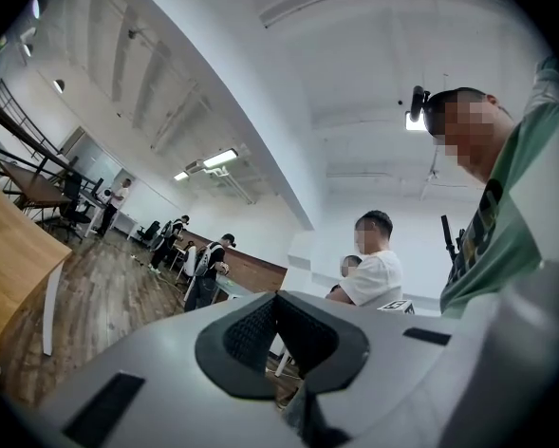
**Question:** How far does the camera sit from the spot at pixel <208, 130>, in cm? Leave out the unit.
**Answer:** 275.0

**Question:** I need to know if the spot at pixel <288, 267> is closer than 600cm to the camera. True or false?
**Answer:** True.

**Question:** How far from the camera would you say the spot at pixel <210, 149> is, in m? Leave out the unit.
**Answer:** 3.290

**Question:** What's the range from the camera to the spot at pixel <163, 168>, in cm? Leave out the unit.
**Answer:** 453.0

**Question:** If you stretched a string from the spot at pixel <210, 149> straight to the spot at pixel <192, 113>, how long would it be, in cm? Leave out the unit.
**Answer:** 103.5

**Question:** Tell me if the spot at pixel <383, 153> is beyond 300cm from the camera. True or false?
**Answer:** False.

